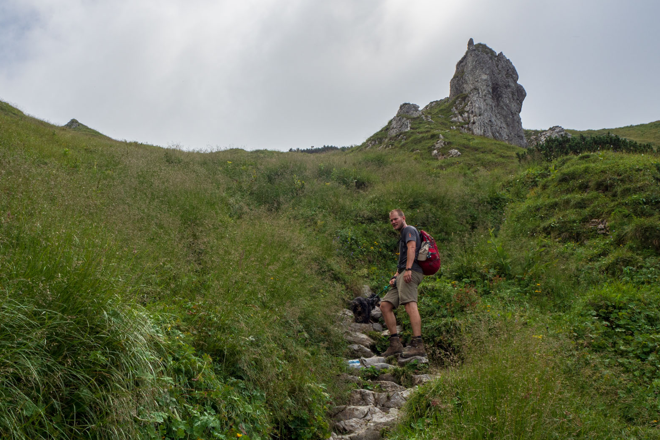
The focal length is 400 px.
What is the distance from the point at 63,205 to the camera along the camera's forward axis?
12.4ft

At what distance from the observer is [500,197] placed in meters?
13.6

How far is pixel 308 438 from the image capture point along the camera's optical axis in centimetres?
356

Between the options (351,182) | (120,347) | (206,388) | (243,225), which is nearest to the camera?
(120,347)

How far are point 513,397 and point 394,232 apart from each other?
320 inches

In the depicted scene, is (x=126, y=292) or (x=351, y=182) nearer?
(x=126, y=292)

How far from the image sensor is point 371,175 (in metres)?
15.3

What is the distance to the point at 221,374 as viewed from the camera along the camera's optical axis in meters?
3.46

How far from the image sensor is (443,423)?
3.14 meters

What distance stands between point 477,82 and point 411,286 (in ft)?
115

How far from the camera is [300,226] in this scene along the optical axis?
9423 mm

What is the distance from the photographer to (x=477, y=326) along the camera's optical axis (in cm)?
550

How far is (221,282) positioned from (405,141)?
78.2ft

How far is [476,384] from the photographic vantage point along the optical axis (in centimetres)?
346

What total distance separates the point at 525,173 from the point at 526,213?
3512 millimetres

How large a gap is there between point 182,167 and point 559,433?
1149 centimetres

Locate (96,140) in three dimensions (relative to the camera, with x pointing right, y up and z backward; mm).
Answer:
(-9148, 3141, -15310)

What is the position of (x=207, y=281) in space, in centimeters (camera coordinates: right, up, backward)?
(-142, -71, -460)

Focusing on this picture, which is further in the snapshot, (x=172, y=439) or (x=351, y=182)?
(x=351, y=182)

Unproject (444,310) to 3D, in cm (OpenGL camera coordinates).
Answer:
(195, -154, -690)

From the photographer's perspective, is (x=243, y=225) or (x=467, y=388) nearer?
(x=467, y=388)

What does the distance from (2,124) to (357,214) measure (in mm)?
10269

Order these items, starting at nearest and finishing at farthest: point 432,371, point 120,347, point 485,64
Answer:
point 120,347 < point 432,371 < point 485,64
